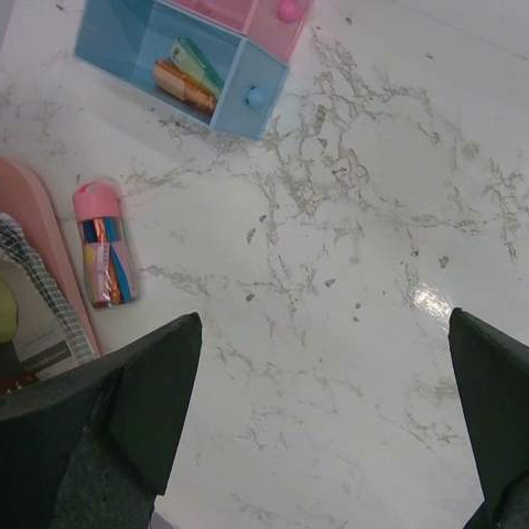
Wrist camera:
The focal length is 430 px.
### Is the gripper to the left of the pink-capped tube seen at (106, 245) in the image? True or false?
false

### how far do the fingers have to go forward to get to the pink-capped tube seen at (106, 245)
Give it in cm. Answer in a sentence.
Measured along the approach axis, the fingertips are short of the pink-capped tube seen at (106, 245) by 21.6 centimeters.

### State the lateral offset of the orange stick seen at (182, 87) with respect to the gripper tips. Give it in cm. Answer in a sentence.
Centering the tool tip on the orange stick seen at (182, 87) calls for a sideways translation of 13.5 centimeters left.

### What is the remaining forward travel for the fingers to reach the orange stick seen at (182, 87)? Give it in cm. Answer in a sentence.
The gripper's remaining advance to be level with the orange stick seen at (182, 87) is 30.6 centimeters.

